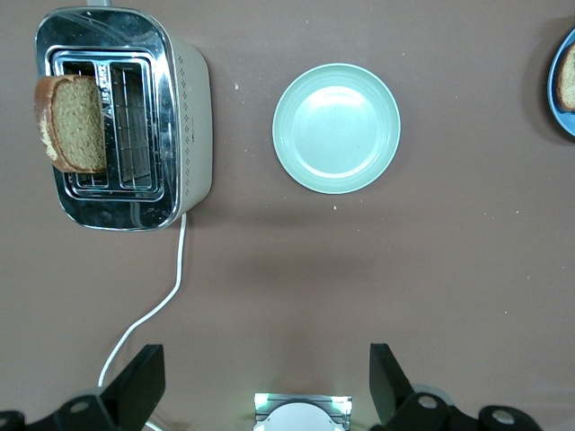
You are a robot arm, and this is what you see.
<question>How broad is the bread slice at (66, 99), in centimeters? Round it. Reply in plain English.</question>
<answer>A grasp on the bread slice at (66, 99) requires a jaw opening of about 7 cm.</answer>
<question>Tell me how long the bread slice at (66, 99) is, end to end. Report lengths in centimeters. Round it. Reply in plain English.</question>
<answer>From one end to the other, the bread slice at (66, 99) is roughly 10 cm.</answer>
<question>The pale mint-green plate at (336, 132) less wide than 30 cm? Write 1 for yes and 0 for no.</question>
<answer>1</answer>
